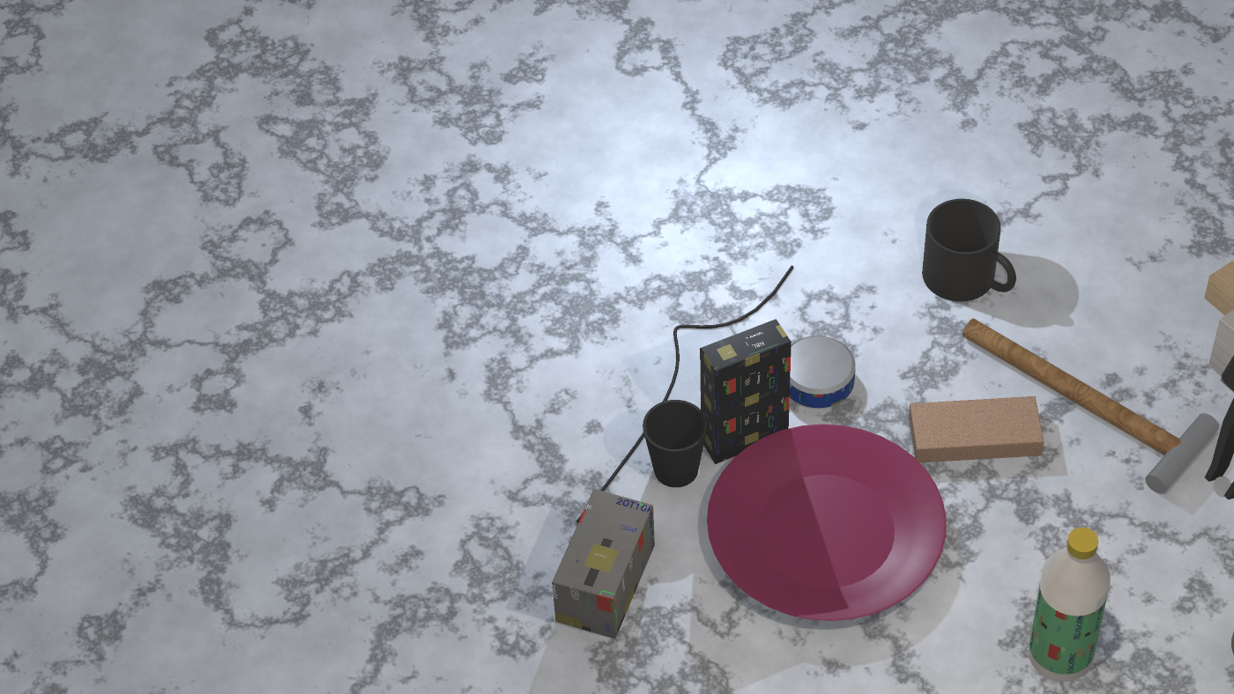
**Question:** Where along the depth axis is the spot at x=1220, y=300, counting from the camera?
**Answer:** 2.94 m

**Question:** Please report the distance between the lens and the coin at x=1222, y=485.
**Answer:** 2.61 m

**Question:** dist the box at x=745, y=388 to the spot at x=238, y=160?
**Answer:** 0.79 m

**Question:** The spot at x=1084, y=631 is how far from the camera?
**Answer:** 2.57 m

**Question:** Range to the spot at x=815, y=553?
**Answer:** 2.75 m

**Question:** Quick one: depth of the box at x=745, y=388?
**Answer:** 2.75 m

